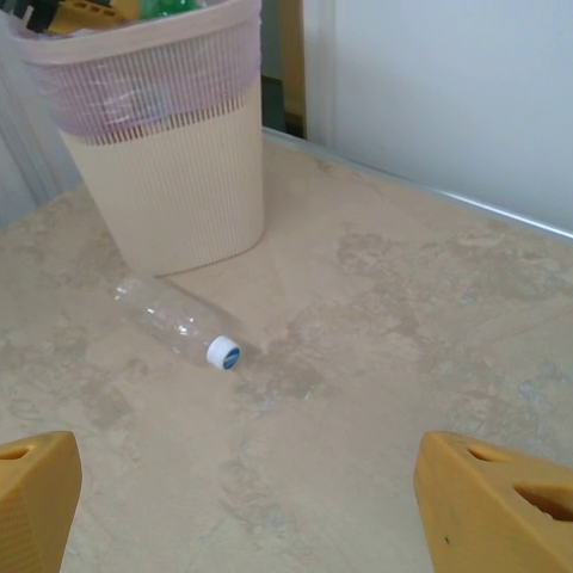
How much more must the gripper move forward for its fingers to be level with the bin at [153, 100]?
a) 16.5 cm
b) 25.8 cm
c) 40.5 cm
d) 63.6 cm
c

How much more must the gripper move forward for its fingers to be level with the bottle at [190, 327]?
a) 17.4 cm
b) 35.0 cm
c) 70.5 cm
b

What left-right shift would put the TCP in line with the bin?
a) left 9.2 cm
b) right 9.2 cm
a

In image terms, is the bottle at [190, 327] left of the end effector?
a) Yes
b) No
a

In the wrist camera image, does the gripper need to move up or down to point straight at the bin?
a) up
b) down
a

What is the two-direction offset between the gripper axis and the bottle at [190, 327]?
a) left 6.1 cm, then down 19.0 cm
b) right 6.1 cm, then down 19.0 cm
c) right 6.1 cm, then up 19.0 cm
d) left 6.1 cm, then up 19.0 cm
a

